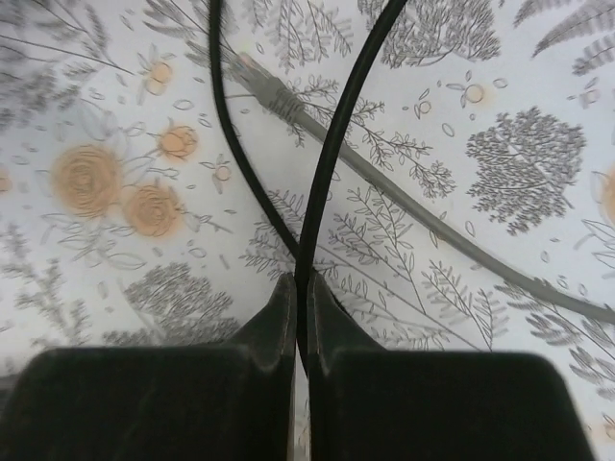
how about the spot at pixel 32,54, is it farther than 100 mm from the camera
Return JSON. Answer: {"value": true}
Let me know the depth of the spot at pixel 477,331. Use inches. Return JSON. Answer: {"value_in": 7.6}
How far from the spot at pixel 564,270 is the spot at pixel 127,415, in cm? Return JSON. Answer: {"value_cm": 21.4}
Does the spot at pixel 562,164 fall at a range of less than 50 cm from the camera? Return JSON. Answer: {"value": true}
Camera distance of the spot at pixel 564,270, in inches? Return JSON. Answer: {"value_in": 7.4}
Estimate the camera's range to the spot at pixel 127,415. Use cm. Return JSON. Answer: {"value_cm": 3.1}
